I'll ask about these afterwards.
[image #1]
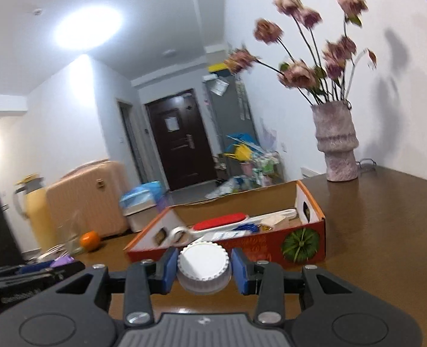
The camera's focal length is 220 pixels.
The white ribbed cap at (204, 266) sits 12.9 cm from the camera.
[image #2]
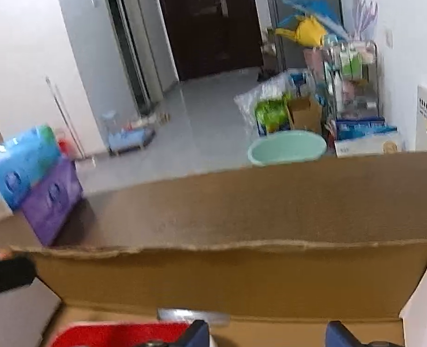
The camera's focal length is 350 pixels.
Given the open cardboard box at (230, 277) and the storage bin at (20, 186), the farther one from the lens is the storage bin.
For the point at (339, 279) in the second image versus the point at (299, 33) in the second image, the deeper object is the point at (299, 33) in the second image.
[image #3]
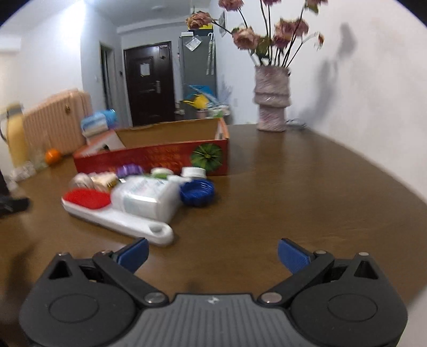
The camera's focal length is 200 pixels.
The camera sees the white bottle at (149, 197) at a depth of 24.1 cm.
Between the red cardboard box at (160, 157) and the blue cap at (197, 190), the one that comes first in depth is the blue cap.
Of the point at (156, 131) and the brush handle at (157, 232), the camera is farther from the point at (156, 131).
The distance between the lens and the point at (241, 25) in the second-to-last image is 420.6 cm.
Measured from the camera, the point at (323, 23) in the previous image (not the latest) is 211.0 cm away.
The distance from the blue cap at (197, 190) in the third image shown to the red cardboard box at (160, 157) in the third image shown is 10.7 cm.
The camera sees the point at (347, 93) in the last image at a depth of 46.8 cm.
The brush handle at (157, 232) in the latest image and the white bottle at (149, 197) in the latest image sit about 4.6 cm from each other.
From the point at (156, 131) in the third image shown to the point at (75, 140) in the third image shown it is 33.8 cm.
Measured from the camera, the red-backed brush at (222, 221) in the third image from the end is 47.3 cm away.
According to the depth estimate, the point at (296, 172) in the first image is 176.7 cm from the camera.
